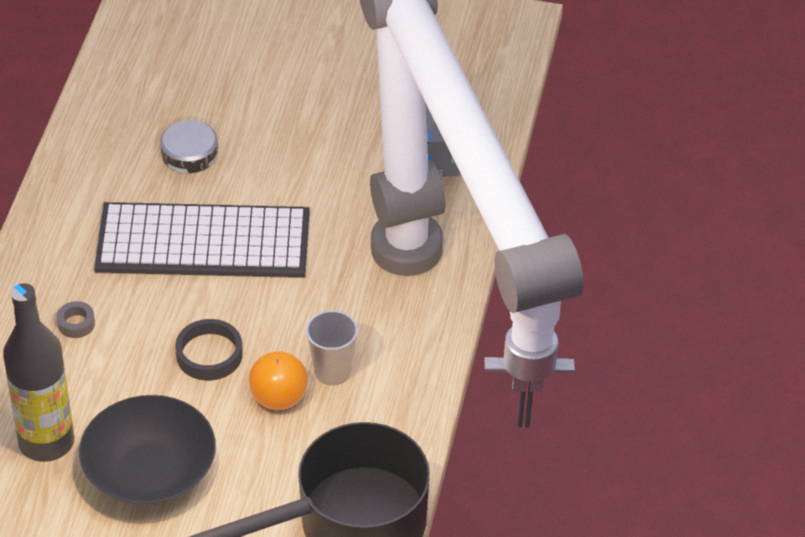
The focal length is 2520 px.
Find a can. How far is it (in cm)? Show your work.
Pixel: (189, 147)
Opposite edges: (161, 148), (217, 145)
Apparent size = √((217 - 161)² + (148 - 145)²) = 56 px
True size ≈ 8.3 cm
Depth = focal length · true size / apparent size = 2520 · 8.3 / 56 = 373.5 cm
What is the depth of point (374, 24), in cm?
330.2
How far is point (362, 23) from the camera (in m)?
3.947
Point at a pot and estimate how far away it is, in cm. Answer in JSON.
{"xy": [352, 487], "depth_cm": 333.7}
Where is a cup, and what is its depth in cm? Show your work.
Pixel: (332, 346)
Opposite edges: (327, 310), (342, 383)
Apparent size = √((342 - 327)² + (383 - 310)²) = 75 px
True size ≈ 10.2 cm
Depth = focal length · true size / apparent size = 2520 · 10.2 / 75 = 342.7 cm
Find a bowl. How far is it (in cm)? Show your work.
Pixel: (147, 449)
Opposite edges: (79, 449), (215, 449)
Apparent size = 215 - 79 = 136 px
True size ≈ 17.9 cm
Depth = focal length · true size / apparent size = 2520 · 17.9 / 136 = 331.7 cm
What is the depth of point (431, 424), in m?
3.415
